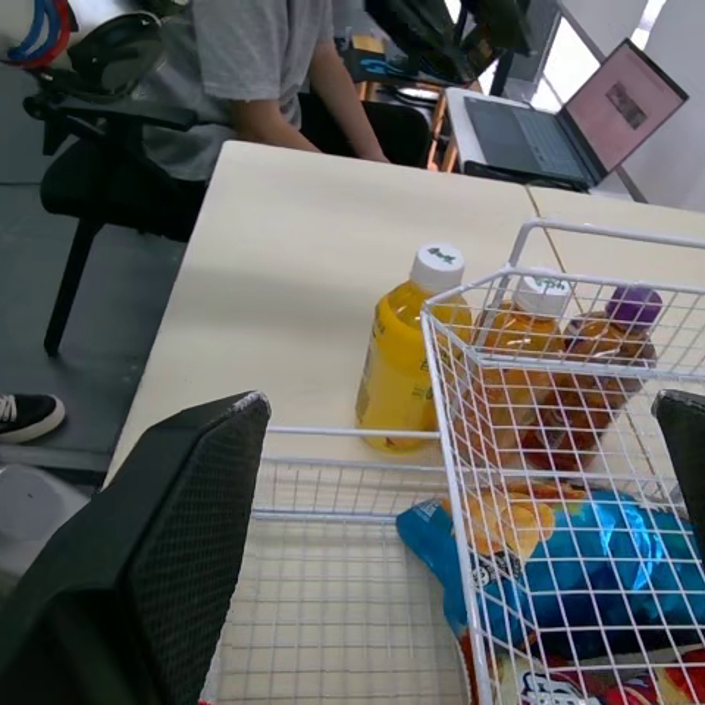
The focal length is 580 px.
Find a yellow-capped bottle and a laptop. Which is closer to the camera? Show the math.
Yellow-capped bottle: pixel (395, 392), depth ≈ 35.7 cm
Laptop: pixel (575, 147), depth ≈ 118.4 cm
Depths: 35.7 < 118.4
Closer to the camera: yellow-capped bottle
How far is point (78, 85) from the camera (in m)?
0.367
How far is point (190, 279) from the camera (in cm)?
49.3
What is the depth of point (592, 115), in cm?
118.1
